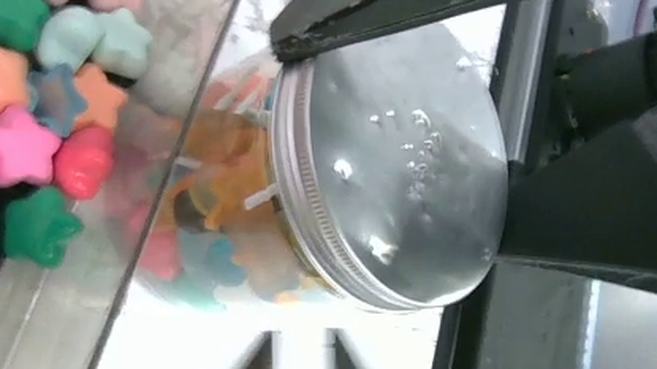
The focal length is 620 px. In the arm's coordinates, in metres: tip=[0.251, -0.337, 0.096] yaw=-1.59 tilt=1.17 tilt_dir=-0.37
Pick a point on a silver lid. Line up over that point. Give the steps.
Silver lid: at (390, 170)
Going straight down, the gripper lands at: (143, 352)
Gap right in the image ≈ 0.018 m
Gap up in the image ≈ 0.043 m
Image right, in the arm's axes = (cos(yaw), sin(yaw)) = (cos(-1.59), sin(-1.59)) = (-0.019, -1.000)
Image up, in the arm's axes = (-sin(yaw), cos(yaw)) = (1.000, -0.019)
Move = gap right × image right + gap up × image up = 0.018 × (-0.019, -1.000) + 0.043 × (1.000, -0.019) = (0.043, -0.019) m
New position = tip + move = (0.251, -0.337) + (0.043, -0.019) = (0.294, -0.356) m
Length of the move = √(0.043² + (-0.019)²) = 0.047 m
Lined up to begin with (within 0.02 m)? 0.047 ≥ 0.02, so no
